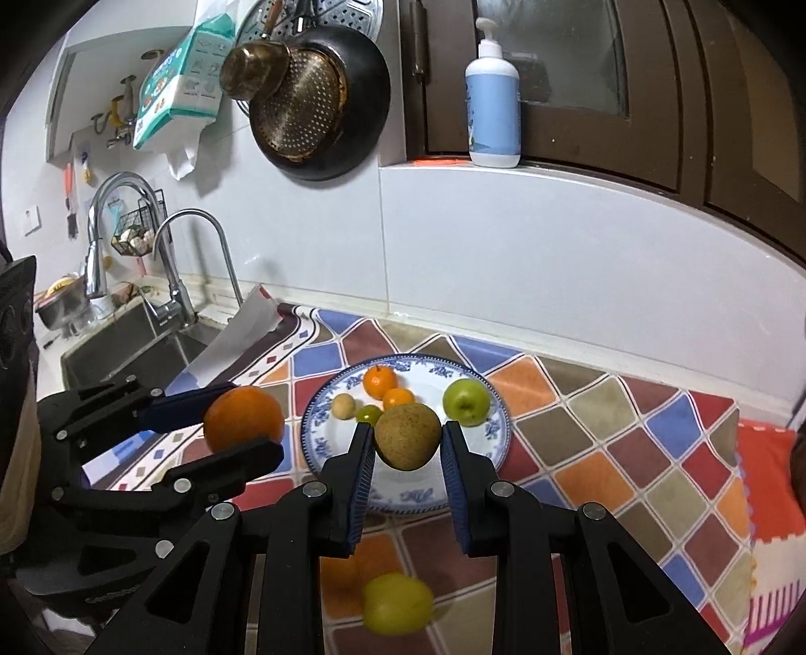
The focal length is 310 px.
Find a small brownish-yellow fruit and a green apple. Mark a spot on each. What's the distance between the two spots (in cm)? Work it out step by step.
Small brownish-yellow fruit: pixel (407, 431), depth ≈ 10.9 cm
Green apple: pixel (466, 401), depth ≈ 29.8 cm
Gap in the image plane ≈ 6.2 cm
Depth gap = 29.8 - 10.9 = 18.9 cm
Distance = √(gap in the image plane² + depth gap²) = √(6.2² + 18.9²) = 19.9 cm
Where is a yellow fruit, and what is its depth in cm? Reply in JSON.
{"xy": [398, 603], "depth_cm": 14.2}
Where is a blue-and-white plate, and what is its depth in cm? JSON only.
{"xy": [398, 492], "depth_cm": 25.0}
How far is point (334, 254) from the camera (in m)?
0.428
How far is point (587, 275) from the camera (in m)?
0.294
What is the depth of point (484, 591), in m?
0.176
